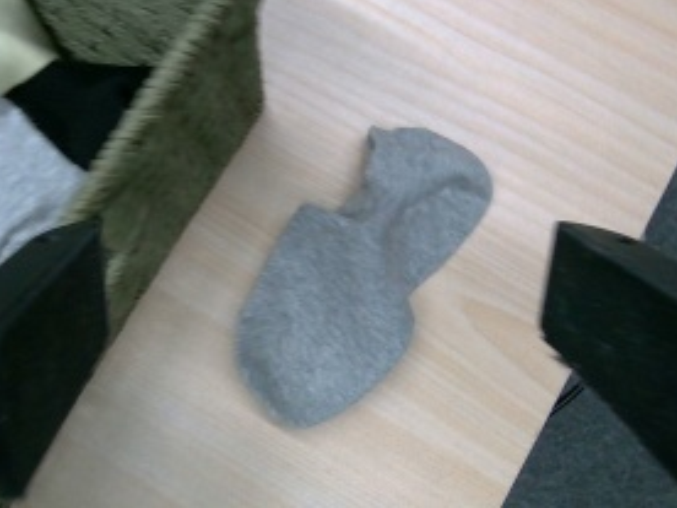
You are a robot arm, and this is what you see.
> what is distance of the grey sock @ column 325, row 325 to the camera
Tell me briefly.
Looks like 24.6 cm.
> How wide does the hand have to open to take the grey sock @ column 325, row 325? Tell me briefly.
I'd estimate 6.6 cm.
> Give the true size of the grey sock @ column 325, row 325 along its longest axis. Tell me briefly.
Somewhere around 15.2 cm.
